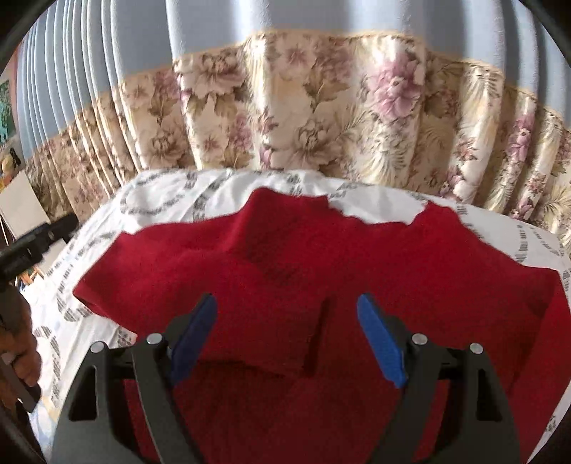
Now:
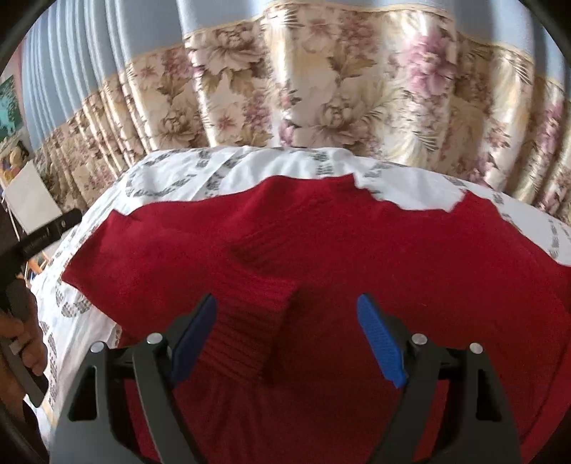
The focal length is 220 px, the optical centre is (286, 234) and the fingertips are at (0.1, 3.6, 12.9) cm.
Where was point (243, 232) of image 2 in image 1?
[234, 248]
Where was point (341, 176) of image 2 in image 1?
[313, 196]
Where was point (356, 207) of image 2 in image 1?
[329, 224]
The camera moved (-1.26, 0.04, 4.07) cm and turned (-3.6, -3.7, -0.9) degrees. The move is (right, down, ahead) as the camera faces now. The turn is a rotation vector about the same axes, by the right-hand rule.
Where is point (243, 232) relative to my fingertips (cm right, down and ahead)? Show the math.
Same point in image 1: (234, 248)
Lens distortion: small
With the camera's turn undone = (234, 248) rotated by (3.6, 3.7, 0.9) degrees = (249, 233)
Shift in x = 249 - 243 = 6 px, too small to triangulate
Depth by eye: about 17.1 cm
Right of the camera = (x - centre x) * depth / focal length = (243 - 286) * 17.1 / 220 = -3.3 cm
Down from the camera = (y - centre y) * depth / focal length = (232 - 234) * 17.1 / 220 = -0.2 cm
From the fingertips = (right, down, depth) - fingertips = (-3.3, -0.2, 17.1) - (0.1, 3.6, 12.9) = (-3.4, -3.8, 4.2) cm
Would closing now pinch that exact spot? no
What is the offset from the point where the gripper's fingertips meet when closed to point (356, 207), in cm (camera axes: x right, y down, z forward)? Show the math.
Same point in image 1: (329, 224)
Lens distortion: too large to triangulate
Depth by eye: about 18.9 cm
Right of the camera: about 6.3 cm
Down from the camera: about -2.4 cm
From the fingertips = (right, down, depth) - fingertips = (6.3, -2.4, 18.9) - (0.1, 3.6, 12.9) = (6.2, -6.0, 6.0) cm
Would closing now pinch that exact spot? no
